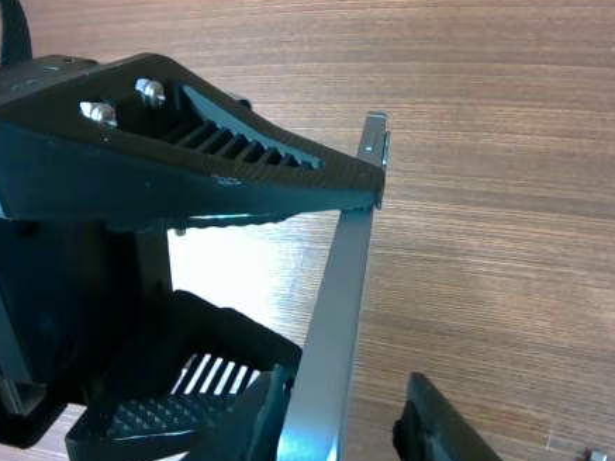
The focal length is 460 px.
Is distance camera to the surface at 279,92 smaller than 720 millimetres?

yes

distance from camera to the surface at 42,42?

Relative to the camera, the surface at 42,42 sits at a depth of 574 millimetres.

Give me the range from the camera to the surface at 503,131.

The scene depth at the surface at 503,131 is 357 millimetres.

